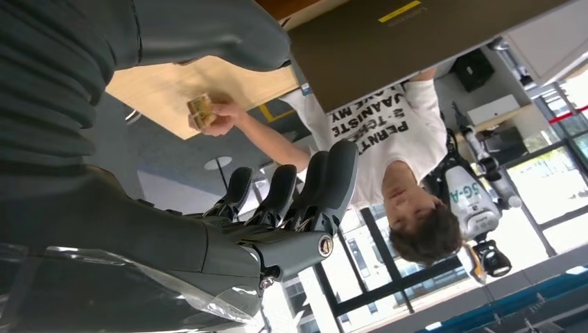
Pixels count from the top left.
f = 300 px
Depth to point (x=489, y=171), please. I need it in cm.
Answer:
Approximately 203.3cm
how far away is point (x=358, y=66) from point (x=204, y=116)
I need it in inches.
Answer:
Approximately 13.6in
